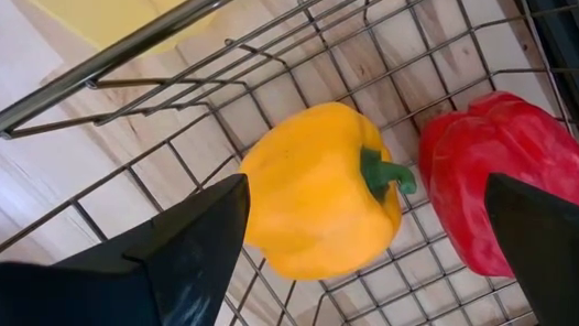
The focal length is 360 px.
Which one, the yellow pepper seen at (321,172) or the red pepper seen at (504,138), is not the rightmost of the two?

The yellow pepper.

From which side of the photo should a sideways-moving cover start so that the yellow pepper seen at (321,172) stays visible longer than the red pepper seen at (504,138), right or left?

Right.

